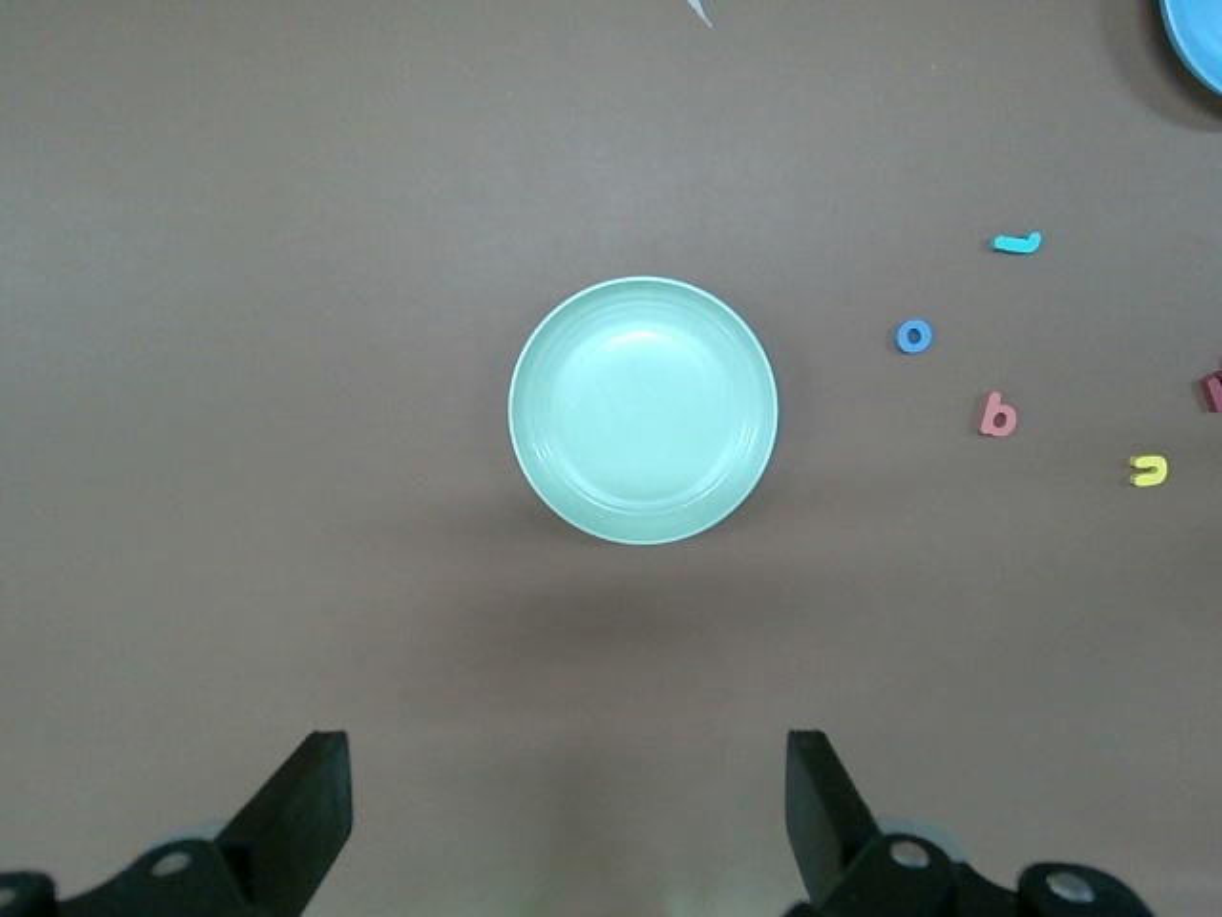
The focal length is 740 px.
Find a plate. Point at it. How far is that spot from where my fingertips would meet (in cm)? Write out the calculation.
Where the fingertips would meet: at (570, 746), depth ≈ 16.4 cm
Plate: at (642, 390), depth ≈ 56.1 cm
Ahead = object depth - fingertip depth = 56.1 - 16.4 = 39.7 cm
Right of the fingertips ≈ 3.0 cm
Down from the fingertips ≈ -12.0 cm
Distance = √(ahead² + right² + down²) = √(39.7² + 3.0² + (-12.0)²) = 41.6 cm
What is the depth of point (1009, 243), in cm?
53.6
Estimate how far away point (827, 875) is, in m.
0.120
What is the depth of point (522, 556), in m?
0.592
